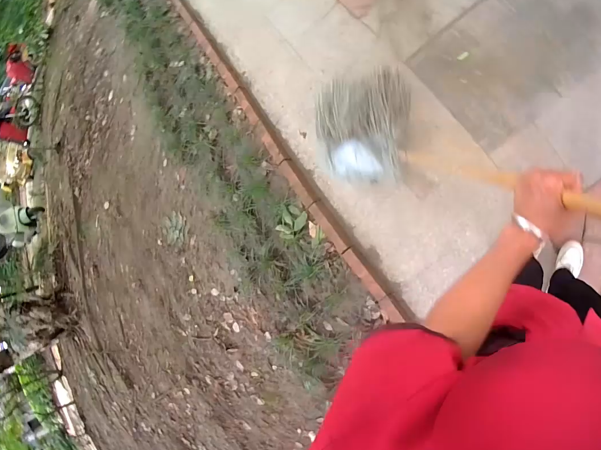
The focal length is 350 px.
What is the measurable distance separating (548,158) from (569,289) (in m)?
0.468

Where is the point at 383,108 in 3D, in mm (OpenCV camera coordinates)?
(244, -361, 1015)

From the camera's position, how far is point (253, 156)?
1.543 meters

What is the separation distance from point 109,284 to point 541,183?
8.527ft

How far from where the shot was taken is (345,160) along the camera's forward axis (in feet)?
3.768

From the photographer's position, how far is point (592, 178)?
2.794 feet

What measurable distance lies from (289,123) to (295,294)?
734 millimetres

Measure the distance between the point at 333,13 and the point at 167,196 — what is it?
1.279 meters

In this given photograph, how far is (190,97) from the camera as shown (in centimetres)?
176.7

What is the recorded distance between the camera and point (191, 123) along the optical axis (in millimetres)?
1735

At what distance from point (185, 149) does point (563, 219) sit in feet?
5.719

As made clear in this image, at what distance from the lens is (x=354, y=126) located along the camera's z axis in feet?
3.558

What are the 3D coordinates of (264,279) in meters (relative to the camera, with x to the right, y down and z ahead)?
(-0.162, 0.236, 1.534)

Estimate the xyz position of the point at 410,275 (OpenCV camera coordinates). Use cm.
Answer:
(41.2, 19.4, 126.8)

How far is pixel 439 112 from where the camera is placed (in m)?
1.115

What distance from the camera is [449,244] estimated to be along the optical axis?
3.853 feet

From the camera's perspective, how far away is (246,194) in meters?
1.547

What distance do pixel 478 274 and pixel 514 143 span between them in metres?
0.848
